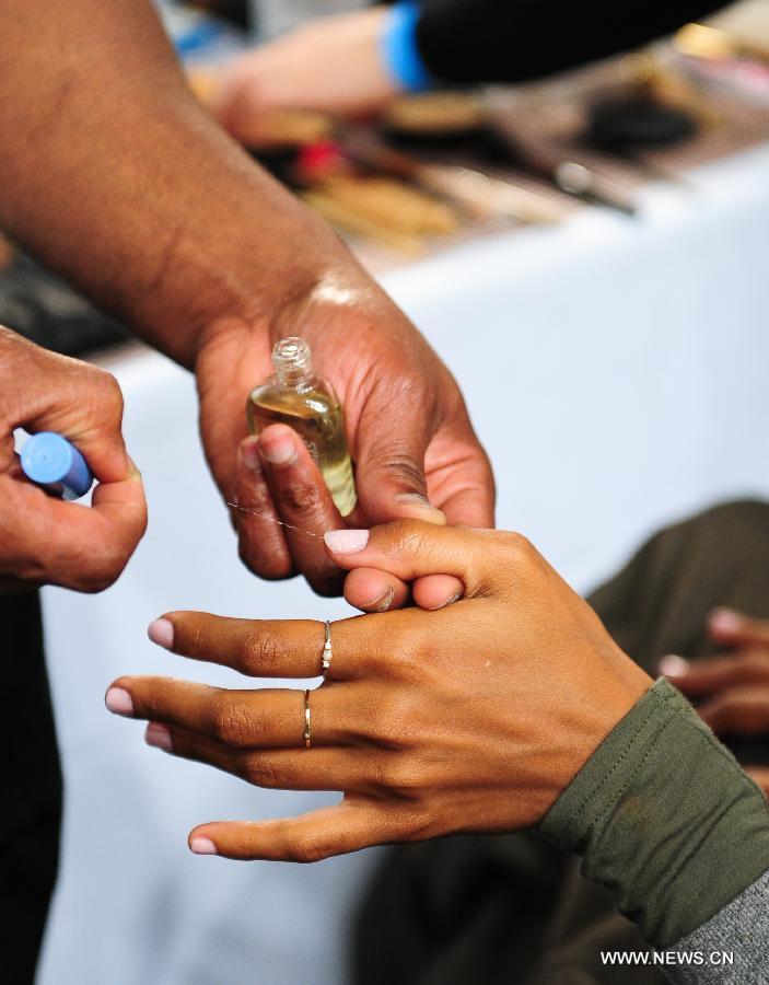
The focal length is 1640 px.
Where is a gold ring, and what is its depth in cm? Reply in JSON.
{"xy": [307, 722], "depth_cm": 56.0}
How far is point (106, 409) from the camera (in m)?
0.543
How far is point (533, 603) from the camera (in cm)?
57.2
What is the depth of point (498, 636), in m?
0.563
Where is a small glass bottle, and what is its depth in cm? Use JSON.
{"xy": [305, 416], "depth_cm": 60.8}
